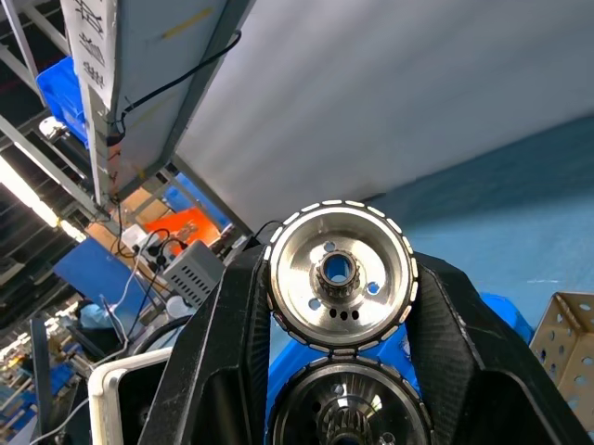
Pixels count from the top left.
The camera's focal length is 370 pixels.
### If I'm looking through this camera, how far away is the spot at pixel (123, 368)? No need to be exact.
14 cm.

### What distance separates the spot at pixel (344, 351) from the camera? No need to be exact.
8 cm.

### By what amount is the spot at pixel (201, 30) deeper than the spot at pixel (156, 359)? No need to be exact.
32 cm.

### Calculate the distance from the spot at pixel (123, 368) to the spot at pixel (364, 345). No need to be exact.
11 cm.

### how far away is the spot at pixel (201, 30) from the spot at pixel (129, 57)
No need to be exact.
15 cm.

